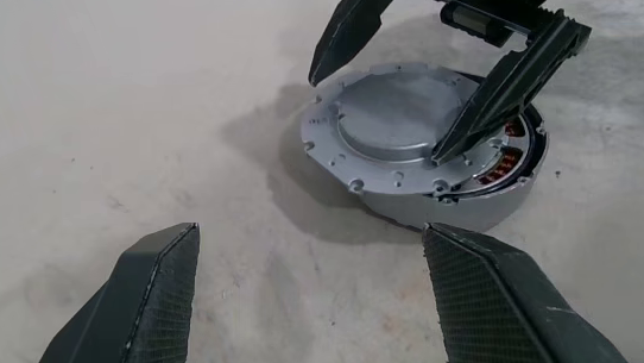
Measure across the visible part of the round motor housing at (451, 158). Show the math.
Physical size ≈ 10.8 cm
Edge pixels: (317, 96), (527, 193)
Apparent size = √((527 − 317)² + (193 − 96)²) = 231 px
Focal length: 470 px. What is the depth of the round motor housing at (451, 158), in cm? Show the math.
Distance = focal length × physical size / apparent size = 470 × 10.8 / 231 = 22.0 cm
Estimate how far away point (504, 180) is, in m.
0.188
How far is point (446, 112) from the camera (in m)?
0.211
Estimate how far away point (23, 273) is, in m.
0.223
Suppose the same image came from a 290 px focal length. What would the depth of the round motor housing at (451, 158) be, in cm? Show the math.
Distance = focal length × physical size / apparent size = 290 × 10.8 / 231 = 13.6 cm
